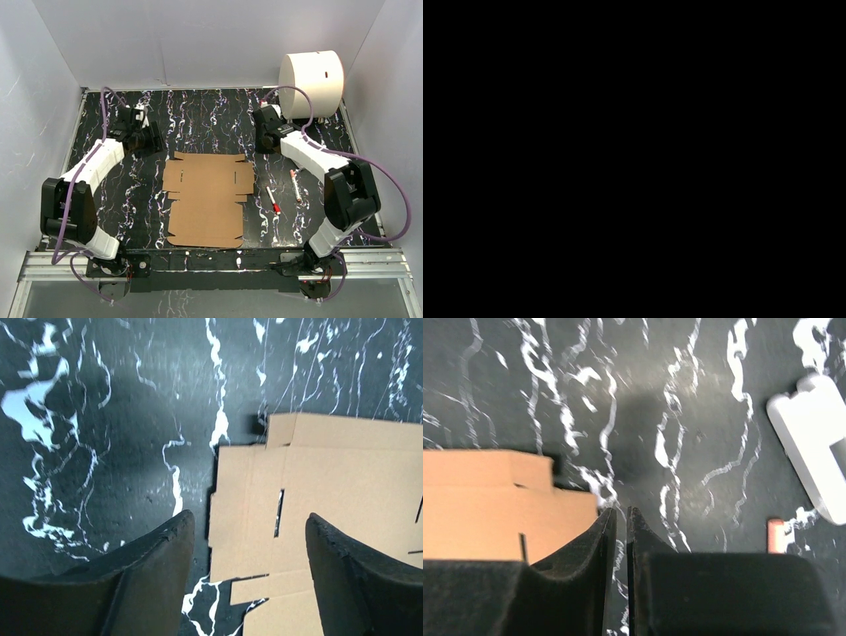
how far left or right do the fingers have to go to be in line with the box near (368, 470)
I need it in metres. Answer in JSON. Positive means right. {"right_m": 0.123}
